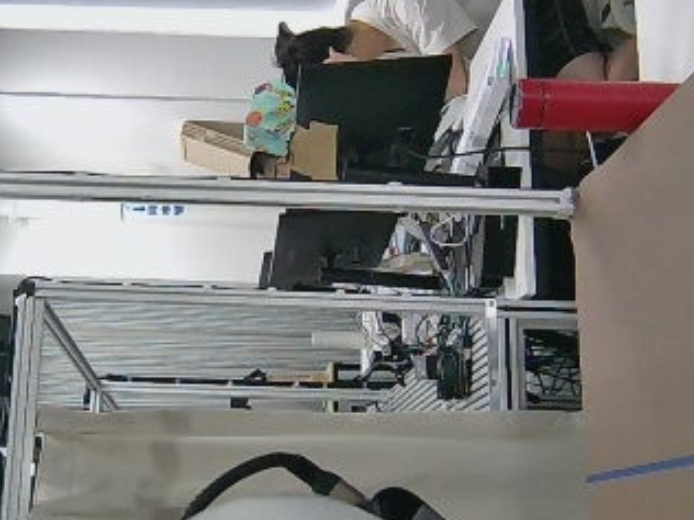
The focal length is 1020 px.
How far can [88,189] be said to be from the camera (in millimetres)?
1415

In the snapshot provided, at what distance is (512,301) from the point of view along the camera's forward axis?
2089 millimetres

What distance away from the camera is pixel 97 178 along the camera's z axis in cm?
141.8

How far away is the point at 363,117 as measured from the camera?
2.296 metres

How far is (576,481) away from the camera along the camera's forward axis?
196.2 centimetres

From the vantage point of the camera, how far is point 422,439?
6.429ft

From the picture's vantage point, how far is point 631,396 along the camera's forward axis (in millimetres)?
1248

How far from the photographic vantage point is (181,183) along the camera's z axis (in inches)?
56.07

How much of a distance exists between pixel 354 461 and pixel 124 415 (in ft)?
1.485

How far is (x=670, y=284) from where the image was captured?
1.163 meters

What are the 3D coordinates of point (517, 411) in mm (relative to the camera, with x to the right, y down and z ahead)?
(326, 294, 2000)

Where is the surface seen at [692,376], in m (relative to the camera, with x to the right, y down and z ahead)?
(0.355, 0.122, 1.096)

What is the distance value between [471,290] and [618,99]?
97.7cm

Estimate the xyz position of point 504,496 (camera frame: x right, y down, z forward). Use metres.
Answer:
(0.294, 0.448, 1.940)
